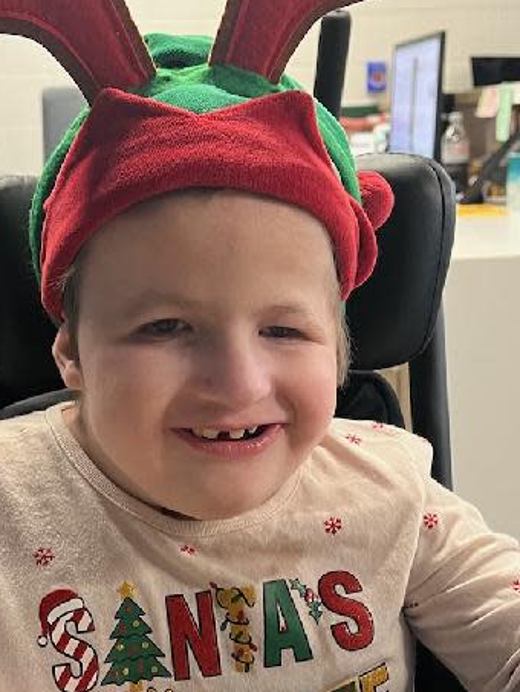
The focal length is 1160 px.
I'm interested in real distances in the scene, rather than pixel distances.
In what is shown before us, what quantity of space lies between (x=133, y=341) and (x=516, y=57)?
4863mm

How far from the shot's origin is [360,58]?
526 cm

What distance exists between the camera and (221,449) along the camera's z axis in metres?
0.70

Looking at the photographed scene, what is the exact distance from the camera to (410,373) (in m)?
1.07

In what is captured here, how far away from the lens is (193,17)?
16.8 ft

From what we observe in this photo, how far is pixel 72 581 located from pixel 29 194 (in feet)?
0.92

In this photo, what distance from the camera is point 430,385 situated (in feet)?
3.48

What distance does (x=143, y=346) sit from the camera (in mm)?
687

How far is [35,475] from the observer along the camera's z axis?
0.82 metres

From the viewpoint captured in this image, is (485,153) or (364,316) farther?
(485,153)

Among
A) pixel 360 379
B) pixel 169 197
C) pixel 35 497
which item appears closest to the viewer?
pixel 169 197

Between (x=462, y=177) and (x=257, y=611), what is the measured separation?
2.82m

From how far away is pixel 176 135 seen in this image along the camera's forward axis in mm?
671

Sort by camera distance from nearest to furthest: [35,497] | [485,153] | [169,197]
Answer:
[169,197], [35,497], [485,153]

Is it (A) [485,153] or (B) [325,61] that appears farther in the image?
(A) [485,153]

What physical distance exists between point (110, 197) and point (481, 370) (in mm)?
1164

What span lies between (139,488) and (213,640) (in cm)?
12

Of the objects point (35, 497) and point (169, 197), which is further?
point (35, 497)

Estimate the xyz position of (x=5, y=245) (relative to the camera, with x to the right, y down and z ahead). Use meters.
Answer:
(-0.19, -0.07, 0.84)

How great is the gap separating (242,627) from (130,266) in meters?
0.28

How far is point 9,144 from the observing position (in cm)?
512

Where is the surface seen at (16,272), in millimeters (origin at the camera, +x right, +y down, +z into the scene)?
(-180, -54, 849)

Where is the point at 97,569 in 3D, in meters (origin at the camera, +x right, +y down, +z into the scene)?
(-0.11, 0.16, 0.80)
